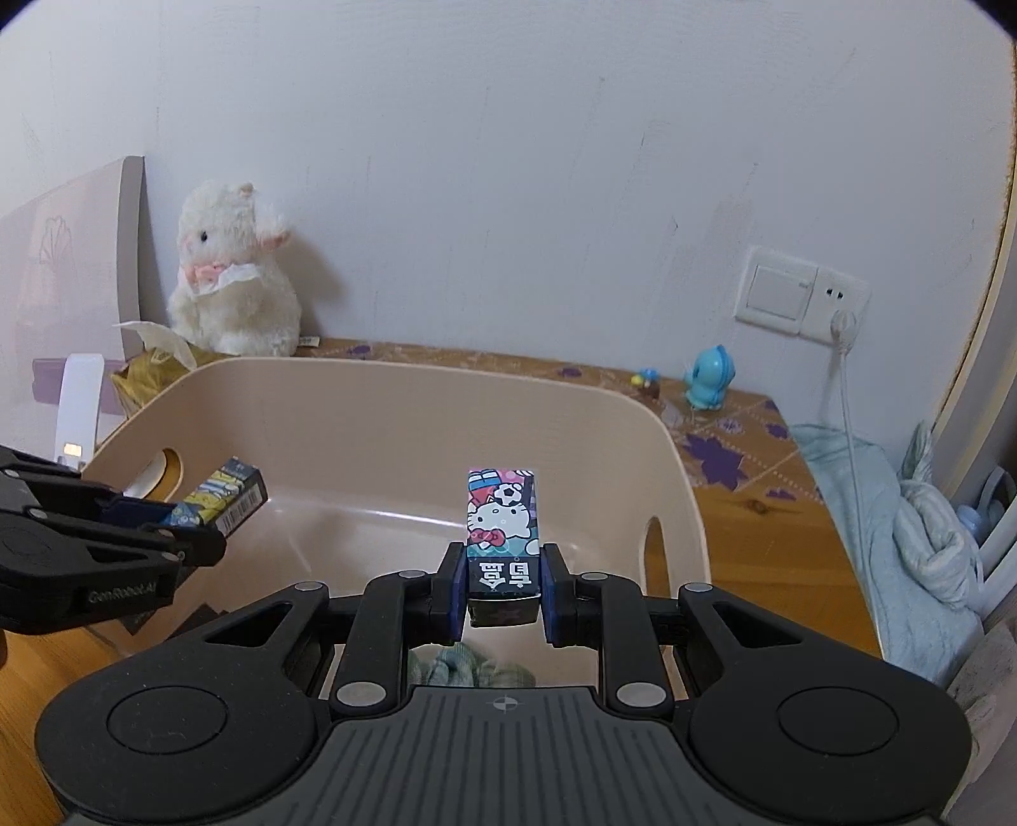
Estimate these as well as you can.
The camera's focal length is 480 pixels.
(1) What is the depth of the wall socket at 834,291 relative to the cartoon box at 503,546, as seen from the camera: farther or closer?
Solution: Farther.
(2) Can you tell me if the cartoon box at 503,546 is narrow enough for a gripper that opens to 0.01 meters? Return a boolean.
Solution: False
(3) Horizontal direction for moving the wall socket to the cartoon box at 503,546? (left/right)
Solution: Left.
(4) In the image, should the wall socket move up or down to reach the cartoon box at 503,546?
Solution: Down.
